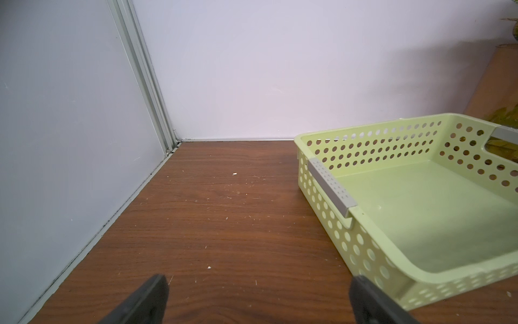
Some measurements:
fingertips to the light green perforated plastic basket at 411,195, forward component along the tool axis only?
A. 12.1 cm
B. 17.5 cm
B
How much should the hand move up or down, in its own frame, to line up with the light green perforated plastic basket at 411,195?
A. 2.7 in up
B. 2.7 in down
B
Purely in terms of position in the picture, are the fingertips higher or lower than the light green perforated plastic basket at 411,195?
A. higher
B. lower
B
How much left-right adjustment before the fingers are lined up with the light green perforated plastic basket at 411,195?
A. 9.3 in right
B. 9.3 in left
A
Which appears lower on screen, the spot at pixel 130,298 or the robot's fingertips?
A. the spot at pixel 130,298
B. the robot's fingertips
A
